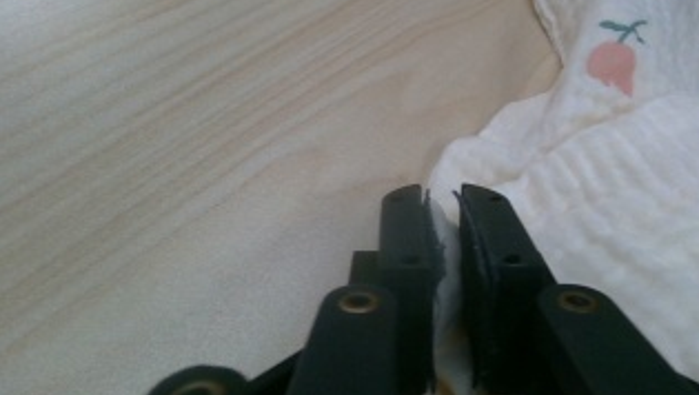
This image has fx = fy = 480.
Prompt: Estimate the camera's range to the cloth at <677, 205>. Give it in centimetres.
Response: 11.7 centimetres, roughly.

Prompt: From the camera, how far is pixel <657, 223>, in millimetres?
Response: About 112 millimetres from the camera.

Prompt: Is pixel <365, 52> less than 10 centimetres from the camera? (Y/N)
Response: N.

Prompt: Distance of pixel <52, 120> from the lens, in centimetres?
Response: Roughly 11.4 centimetres.

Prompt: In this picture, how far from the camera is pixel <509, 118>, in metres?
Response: Roughly 0.131 metres.

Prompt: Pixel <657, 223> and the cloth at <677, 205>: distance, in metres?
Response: Estimated: 0.012 metres.

